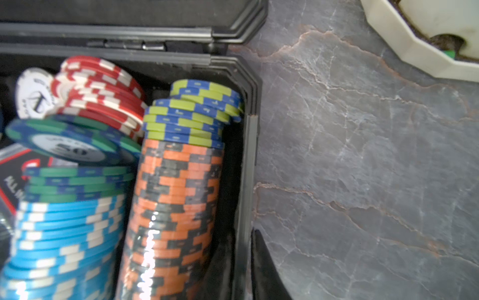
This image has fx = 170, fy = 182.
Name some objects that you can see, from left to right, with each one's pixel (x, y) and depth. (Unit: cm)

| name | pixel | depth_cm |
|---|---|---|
| green blue poker chip | [53, 190] | 6.4 |
| green blue poker chip | [61, 182] | 6.5 |
| green blue poker chip | [84, 146] | 7.5 |
| red poker chip | [90, 114] | 7.9 |
| red poker chip | [110, 91] | 8.5 |
| red poker chip | [117, 72] | 8.8 |
| red poker chip | [120, 117] | 8.3 |
| red poker chip | [136, 113] | 8.5 |
| green blue poker chip | [146, 126] | 7.5 |
| orange poker chip | [152, 162] | 7.0 |
| orange poker chip | [155, 144] | 7.1 |
| orange poker chip | [163, 180] | 6.9 |
| orange poker chip | [215, 174] | 8.1 |
| green blue poker chip | [218, 115] | 7.9 |

